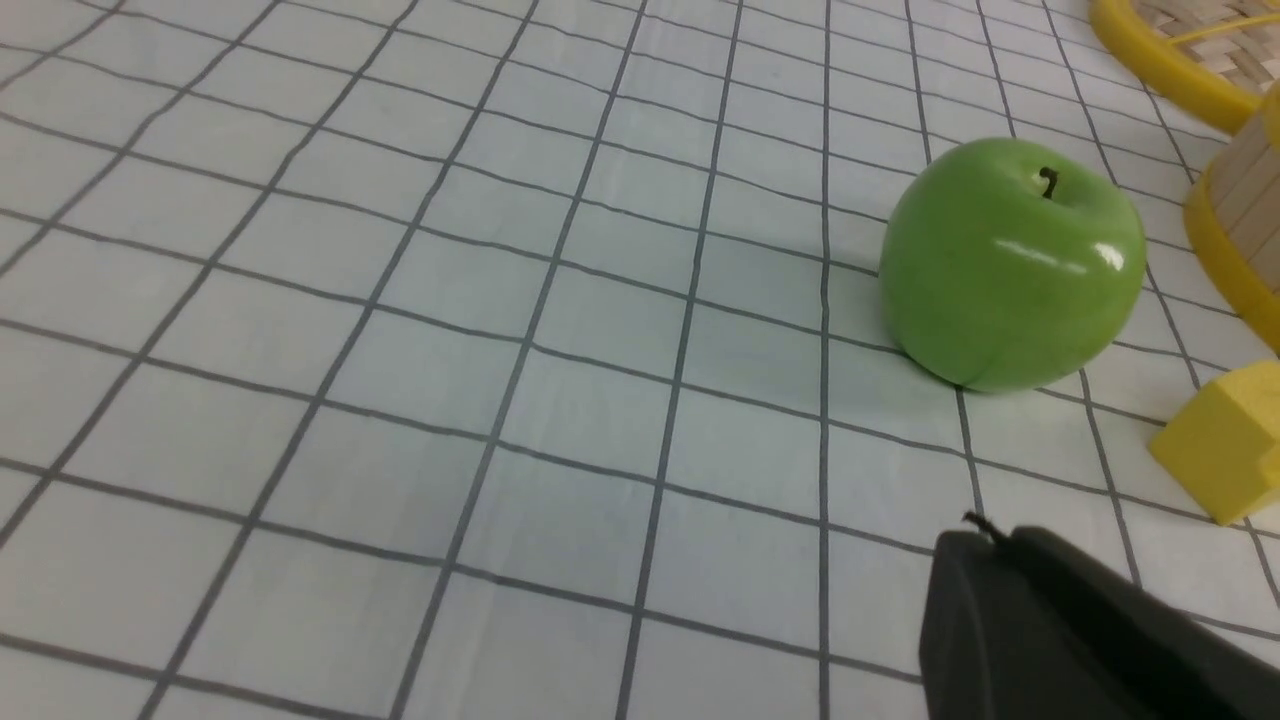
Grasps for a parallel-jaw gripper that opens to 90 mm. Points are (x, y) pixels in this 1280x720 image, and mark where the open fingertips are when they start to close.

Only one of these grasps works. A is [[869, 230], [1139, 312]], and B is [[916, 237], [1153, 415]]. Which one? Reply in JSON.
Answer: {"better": "A", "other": "finger_hits_object"}

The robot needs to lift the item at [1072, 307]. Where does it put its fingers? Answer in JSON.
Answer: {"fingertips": [[878, 199], [1138, 348]]}

